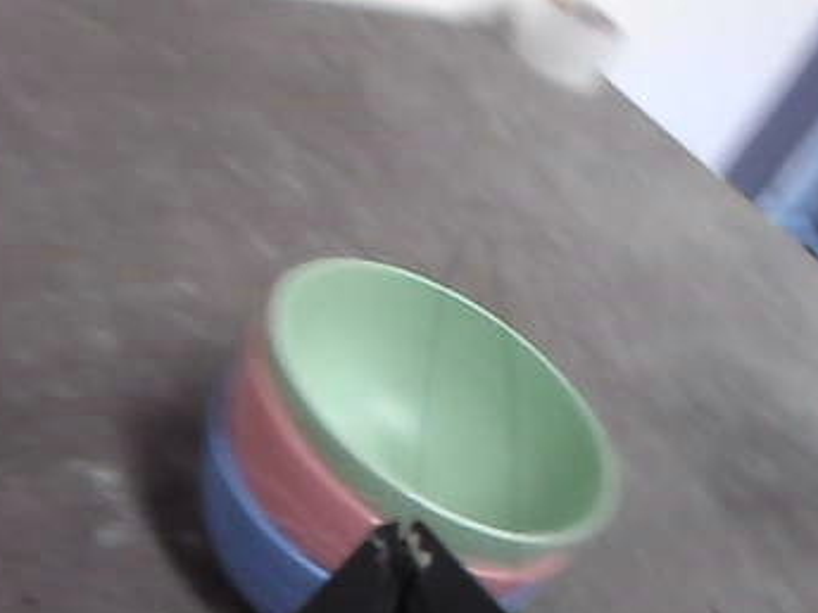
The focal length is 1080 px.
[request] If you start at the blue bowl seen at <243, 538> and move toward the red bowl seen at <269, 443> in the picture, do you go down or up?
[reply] up
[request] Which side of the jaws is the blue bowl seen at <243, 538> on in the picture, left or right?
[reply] left
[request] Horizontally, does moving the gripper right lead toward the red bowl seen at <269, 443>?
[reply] No
